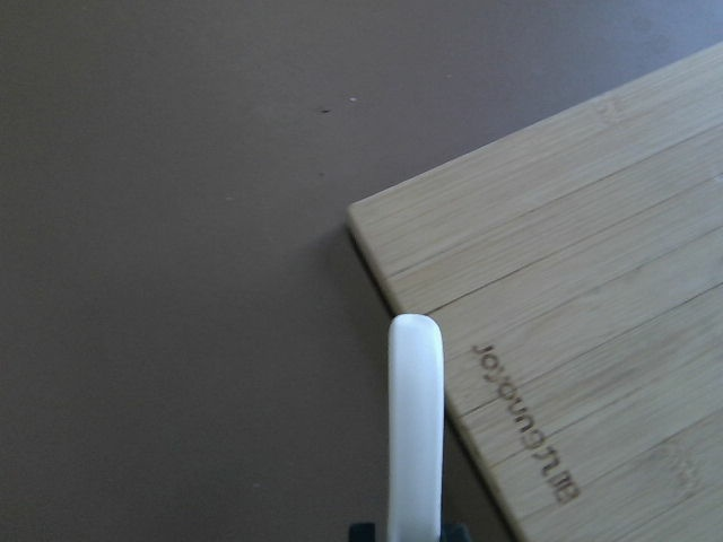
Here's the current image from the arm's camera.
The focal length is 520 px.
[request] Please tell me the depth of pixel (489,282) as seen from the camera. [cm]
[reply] about 23.7cm
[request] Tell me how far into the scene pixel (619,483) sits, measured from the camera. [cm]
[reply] about 21.1cm
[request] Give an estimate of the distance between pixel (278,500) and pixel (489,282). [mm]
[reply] about 132mm
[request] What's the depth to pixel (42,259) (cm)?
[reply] about 25.8cm
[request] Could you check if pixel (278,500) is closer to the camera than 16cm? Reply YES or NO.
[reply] NO
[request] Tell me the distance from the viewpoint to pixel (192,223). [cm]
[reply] about 26.5cm
